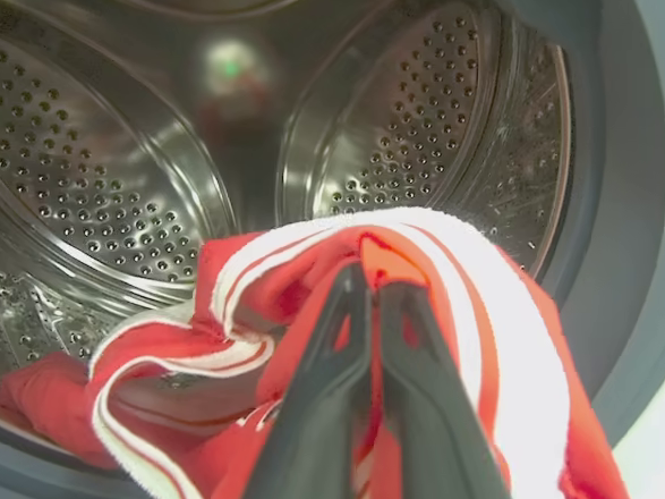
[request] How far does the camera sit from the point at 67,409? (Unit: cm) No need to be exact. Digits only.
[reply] 28
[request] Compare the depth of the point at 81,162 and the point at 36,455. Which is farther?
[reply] point at 81,162
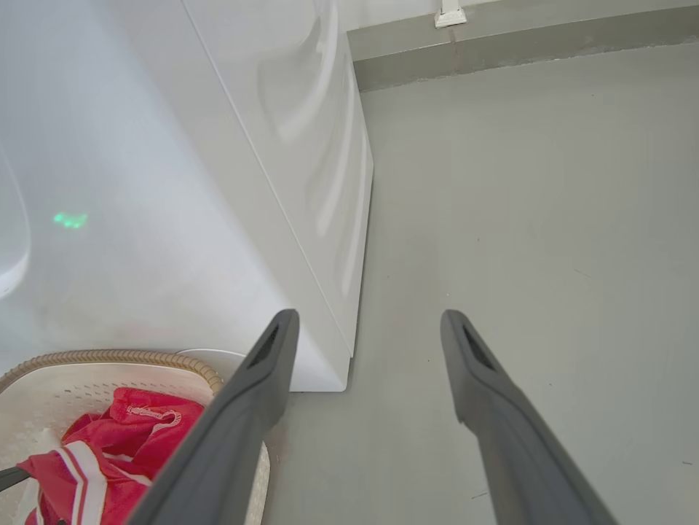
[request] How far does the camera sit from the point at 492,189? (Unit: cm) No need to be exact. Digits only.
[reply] 60
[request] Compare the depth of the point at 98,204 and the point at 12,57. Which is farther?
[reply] point at 98,204
